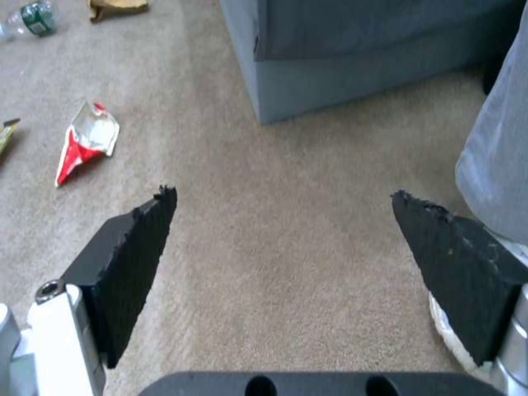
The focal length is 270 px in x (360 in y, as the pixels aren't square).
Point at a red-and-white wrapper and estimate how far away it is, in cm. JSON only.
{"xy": [88, 139], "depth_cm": 53.3}
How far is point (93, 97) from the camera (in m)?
0.652
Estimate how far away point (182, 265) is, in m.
0.417
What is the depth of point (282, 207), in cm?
45.9
